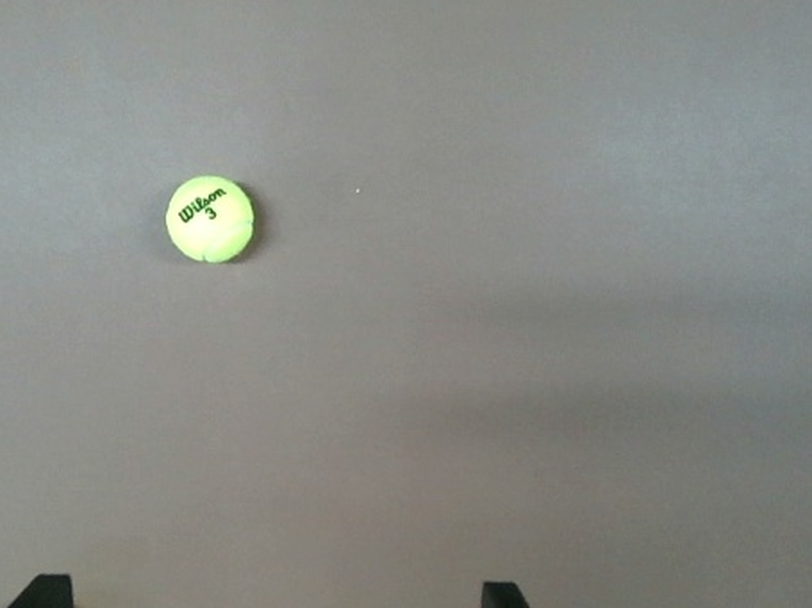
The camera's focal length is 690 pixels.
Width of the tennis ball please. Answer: ~7 centimeters.
